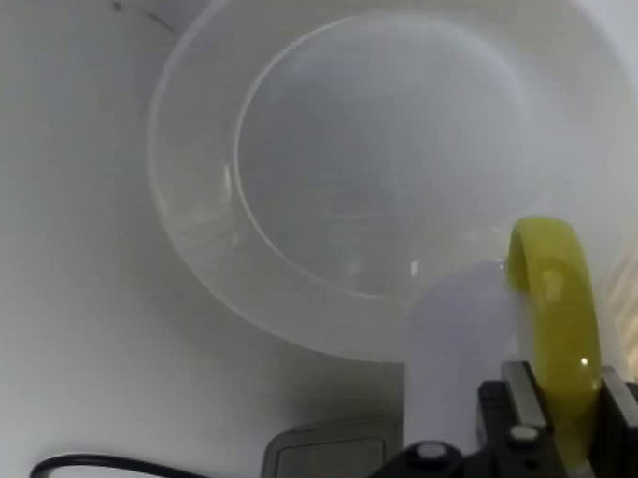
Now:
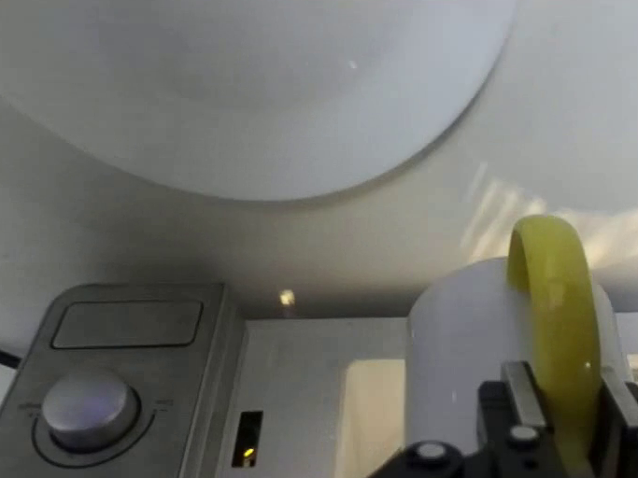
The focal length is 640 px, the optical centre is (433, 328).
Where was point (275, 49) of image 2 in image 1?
[440, 254]
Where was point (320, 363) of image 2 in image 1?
hidden
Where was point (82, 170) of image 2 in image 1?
[286, 348]
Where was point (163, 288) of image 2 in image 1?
[348, 428]
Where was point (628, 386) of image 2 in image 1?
on the gripper
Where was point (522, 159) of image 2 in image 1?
out of view
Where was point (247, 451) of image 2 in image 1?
out of view
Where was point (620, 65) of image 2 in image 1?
out of view
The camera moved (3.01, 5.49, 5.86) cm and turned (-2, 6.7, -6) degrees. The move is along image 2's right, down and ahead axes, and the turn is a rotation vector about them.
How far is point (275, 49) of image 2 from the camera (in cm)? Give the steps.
Match in image 1: (440, 254)
Lens distortion: small
Corrected for the turn = (440, 254) rotated by (2, -6.7, 6) degrees = (374, 228)
Parallax in y = 228 - 49 = 179 px
Pixels from centre = 228 - 328 = -100 px
Depth = (focal length * move down - pixels from centre * move ahead) / parallax = (640 * 5.49 - (-100) * 5.86) / 179 = (3513.6 - (-586)) / 179 = 4099.6 / 179 = 22.9 cm
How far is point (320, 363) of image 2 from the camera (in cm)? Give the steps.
Match in image 1: hidden, so can't triangulate
Depth by eye ~ 30.2 cm
